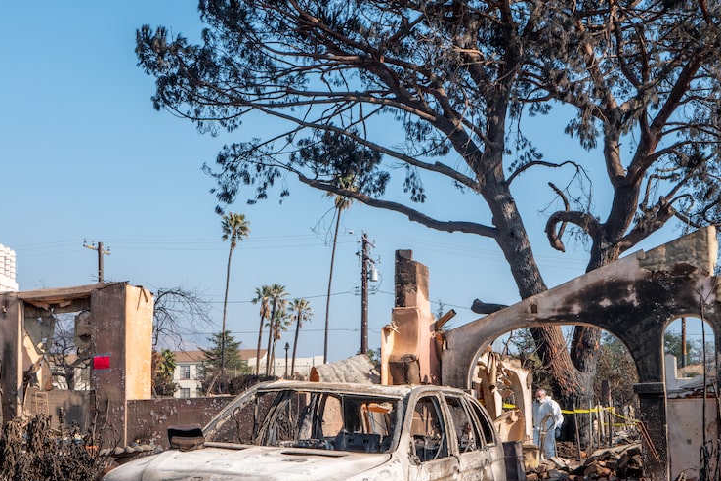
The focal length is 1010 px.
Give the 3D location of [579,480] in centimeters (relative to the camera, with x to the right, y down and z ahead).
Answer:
(393, 432, 1836)

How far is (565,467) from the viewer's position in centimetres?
2040

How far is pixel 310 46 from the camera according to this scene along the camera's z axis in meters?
23.3

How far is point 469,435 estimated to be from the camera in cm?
915

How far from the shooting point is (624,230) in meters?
24.4

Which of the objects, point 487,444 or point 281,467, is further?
point 487,444

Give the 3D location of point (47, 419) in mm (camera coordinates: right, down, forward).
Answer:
(-4142, 2373, 13092)

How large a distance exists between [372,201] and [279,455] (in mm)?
18726

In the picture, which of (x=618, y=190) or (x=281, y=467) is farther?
(x=618, y=190)

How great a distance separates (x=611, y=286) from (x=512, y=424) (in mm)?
7785

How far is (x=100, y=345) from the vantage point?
1648cm

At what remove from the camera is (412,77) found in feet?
76.2

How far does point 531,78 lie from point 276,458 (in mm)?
17844

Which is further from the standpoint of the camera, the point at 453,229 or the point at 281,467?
the point at 453,229

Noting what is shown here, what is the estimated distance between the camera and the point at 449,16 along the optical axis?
21626 millimetres

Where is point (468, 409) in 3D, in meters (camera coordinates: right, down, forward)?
(0.99, 1.55, 9.35)

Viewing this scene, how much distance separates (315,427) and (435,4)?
1371cm

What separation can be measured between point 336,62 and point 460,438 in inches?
609

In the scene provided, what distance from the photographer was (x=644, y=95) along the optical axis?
21.6 metres

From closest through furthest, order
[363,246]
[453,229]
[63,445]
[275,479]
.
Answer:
1. [275,479]
2. [63,445]
3. [453,229]
4. [363,246]

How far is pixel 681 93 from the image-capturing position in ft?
74.6

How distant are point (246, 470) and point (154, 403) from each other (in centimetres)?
964

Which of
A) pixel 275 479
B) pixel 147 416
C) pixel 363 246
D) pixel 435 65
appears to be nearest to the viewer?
pixel 275 479
